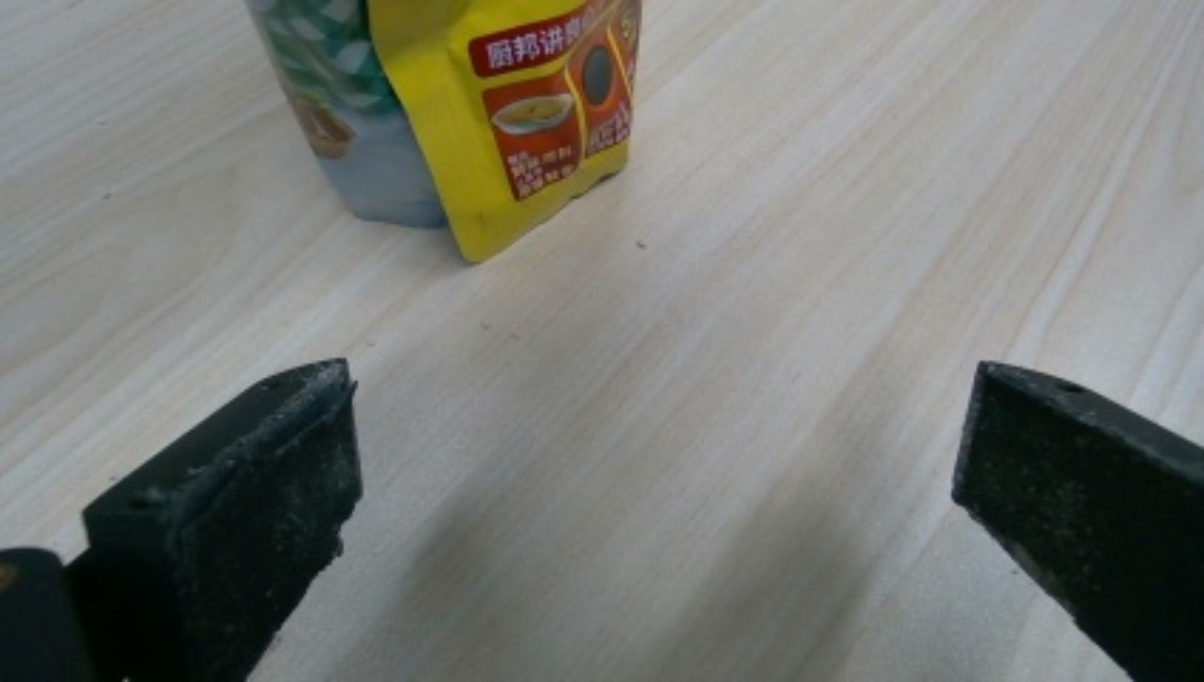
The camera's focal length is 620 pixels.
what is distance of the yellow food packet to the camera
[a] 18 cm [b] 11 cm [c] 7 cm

[b] 11 cm

